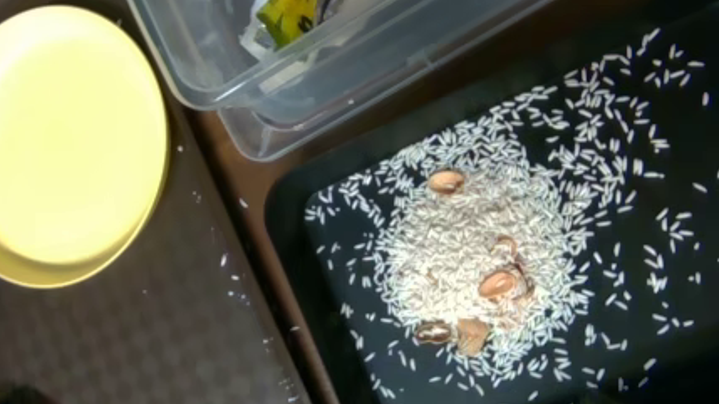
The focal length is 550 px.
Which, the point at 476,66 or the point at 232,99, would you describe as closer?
the point at 232,99

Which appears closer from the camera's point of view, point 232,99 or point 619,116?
point 232,99

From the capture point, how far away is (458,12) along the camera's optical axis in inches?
11.62

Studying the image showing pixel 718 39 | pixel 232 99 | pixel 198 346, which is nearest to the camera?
pixel 232 99

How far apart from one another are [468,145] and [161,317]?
0.214m

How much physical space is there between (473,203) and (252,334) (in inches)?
5.90

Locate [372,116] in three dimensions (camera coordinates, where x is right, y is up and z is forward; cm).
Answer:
(0.7, 4.8, 31.8)

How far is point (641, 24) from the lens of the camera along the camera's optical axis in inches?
11.53

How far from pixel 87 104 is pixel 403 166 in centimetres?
21.5

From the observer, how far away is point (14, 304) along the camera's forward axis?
355 mm

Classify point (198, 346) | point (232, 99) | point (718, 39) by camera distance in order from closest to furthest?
point (232, 99) < point (718, 39) < point (198, 346)

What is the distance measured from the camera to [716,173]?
0.284m

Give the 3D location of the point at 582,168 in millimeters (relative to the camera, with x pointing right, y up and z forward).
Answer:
(113, 17, 295)

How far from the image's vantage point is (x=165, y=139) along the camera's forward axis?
0.332 m

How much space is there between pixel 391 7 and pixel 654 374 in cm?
21.9

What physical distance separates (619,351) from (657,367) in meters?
0.019

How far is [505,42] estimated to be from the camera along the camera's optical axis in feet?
1.008

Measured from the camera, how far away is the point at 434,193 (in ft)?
1.006

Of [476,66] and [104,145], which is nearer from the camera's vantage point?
[476,66]

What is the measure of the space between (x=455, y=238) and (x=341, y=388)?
0.103 m

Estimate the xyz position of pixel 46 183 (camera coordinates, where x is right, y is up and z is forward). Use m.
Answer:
(-0.217, 0.013, 0.355)

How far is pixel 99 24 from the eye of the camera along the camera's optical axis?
1.119ft

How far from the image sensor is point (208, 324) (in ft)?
1.076
